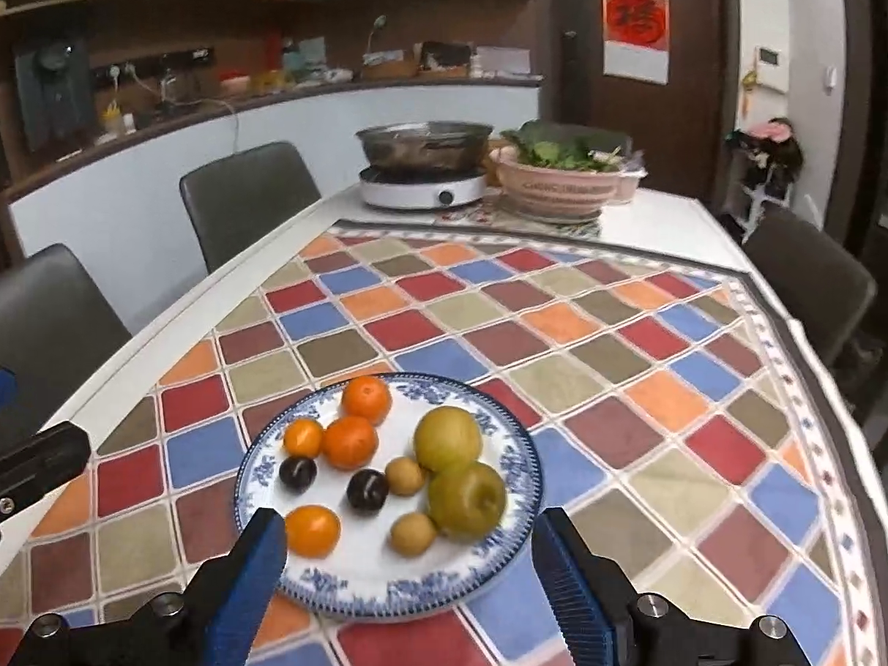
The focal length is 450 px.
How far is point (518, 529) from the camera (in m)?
0.265
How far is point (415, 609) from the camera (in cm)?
22.8
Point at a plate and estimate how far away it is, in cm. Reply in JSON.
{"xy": [364, 580], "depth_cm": 25.0}
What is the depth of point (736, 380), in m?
0.379
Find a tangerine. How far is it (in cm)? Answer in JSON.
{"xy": [351, 438], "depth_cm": 30.9}
